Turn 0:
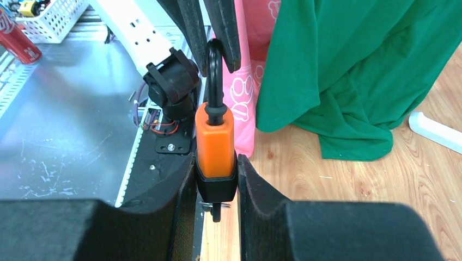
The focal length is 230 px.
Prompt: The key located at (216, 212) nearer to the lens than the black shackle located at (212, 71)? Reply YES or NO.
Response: NO

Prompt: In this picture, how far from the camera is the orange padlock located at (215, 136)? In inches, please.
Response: 4.2 inches

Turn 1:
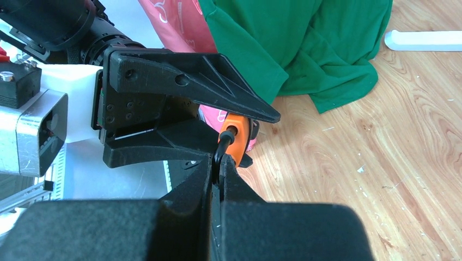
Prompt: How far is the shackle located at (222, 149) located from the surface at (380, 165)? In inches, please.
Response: 14.6 inches

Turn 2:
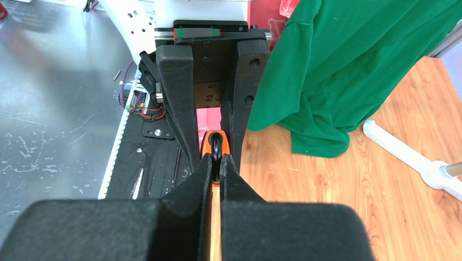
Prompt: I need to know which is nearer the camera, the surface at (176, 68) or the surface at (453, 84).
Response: The surface at (176, 68)

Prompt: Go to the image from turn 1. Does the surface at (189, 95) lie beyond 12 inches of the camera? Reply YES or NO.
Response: NO

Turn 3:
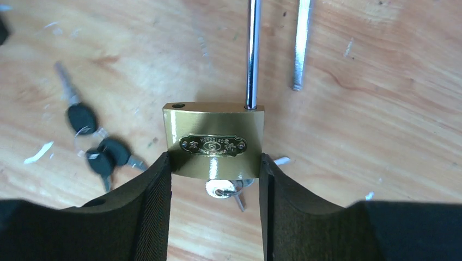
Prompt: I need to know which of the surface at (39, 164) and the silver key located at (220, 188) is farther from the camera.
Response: The surface at (39, 164)

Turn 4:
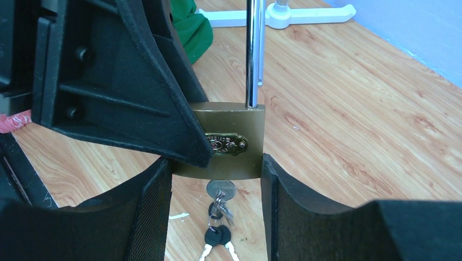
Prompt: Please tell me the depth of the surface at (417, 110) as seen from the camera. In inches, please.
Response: 17.9 inches

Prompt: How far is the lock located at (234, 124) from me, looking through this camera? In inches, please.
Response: 5.1 inches

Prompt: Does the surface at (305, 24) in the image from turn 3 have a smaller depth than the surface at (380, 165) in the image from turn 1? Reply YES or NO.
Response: YES

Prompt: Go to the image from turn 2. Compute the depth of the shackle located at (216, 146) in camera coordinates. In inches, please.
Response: 5.7 inches

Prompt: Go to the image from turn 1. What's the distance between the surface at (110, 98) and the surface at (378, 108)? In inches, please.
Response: 17.9 inches

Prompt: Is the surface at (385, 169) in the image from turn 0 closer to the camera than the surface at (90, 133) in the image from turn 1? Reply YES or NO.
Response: NO

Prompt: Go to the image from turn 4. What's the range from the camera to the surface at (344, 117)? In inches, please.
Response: 16.9 inches

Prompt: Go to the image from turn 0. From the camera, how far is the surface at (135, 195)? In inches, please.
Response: 16.3 inches

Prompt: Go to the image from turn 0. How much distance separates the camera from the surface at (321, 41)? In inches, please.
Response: 12.8 inches

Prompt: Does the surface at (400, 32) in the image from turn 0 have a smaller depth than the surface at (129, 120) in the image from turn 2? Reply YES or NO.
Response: YES

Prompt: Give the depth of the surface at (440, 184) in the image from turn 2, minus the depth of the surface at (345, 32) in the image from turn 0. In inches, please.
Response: 6.4 inches

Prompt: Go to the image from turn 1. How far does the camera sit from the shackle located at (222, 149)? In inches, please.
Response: 5.7 inches

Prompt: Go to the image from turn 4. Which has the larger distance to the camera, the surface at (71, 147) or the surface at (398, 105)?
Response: The surface at (398, 105)

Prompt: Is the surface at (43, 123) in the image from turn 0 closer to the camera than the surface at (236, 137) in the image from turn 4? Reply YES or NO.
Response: NO

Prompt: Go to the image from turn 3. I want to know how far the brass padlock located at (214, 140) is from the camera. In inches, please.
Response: 5.2 inches

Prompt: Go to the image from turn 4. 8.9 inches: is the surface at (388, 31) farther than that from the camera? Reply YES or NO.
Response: YES

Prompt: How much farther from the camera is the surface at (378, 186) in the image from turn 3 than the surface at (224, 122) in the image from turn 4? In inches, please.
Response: 1.7 inches

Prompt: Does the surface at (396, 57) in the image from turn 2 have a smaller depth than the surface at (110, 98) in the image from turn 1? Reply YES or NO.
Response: NO

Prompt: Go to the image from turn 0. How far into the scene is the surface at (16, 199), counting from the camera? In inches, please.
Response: 16.7 inches

